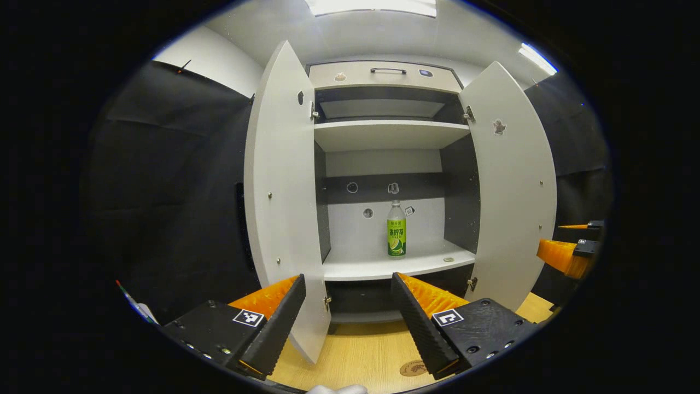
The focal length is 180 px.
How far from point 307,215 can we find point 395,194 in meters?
0.410

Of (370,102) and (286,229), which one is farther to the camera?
(370,102)

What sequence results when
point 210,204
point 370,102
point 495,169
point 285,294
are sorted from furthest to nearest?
point 210,204 → point 370,102 → point 495,169 → point 285,294

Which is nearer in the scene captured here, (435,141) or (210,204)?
(435,141)

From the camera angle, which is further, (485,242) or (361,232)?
(361,232)

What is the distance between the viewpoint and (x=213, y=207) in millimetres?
637

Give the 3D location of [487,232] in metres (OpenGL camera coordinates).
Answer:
(0.369, -0.100, -0.352)

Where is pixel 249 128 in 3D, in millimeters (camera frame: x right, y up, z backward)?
(-112, 90, -160)

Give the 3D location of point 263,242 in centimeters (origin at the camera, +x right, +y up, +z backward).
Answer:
(-9.2, -5.3, -16.8)

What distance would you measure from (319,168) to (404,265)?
421mm

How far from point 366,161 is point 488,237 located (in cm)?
51.7

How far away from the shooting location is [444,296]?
8.6cm

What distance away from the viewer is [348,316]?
1.414 ft

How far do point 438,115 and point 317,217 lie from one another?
2.015ft

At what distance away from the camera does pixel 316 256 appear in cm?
37.0

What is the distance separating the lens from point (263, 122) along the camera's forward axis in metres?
0.173

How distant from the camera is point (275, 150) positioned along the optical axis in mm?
211

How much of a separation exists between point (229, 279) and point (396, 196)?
0.918m

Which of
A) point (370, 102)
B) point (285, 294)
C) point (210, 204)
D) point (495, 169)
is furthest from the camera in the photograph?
point (210, 204)

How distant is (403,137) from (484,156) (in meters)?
0.260

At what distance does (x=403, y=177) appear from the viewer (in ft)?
2.134

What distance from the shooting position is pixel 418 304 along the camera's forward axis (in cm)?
8.6

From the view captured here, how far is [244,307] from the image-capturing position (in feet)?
0.251
